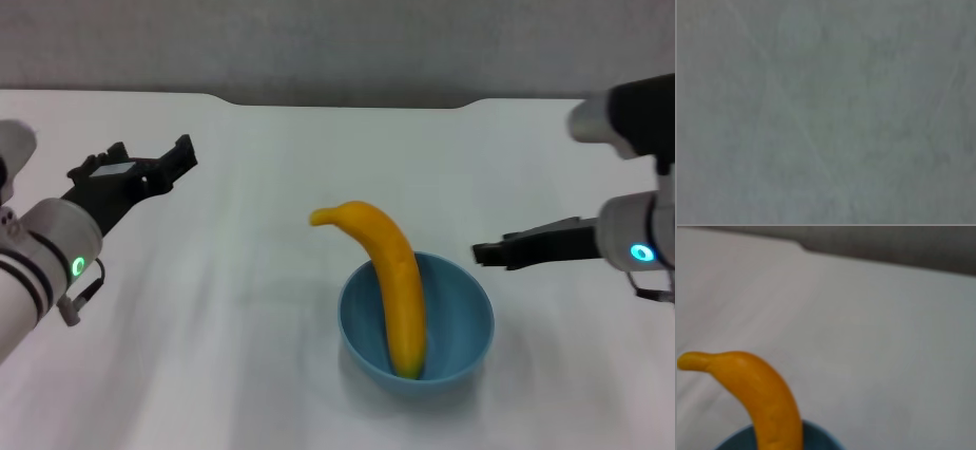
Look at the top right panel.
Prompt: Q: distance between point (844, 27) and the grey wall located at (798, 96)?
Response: 7.0 cm

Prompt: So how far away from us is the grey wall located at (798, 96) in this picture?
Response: 48.5 cm

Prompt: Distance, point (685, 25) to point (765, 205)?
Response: 17.5 cm

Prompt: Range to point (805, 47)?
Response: 47.5 cm

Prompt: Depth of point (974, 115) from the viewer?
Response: 51.8 cm

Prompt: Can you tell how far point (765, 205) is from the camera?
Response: 50.5 cm

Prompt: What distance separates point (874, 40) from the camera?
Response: 48.4 cm

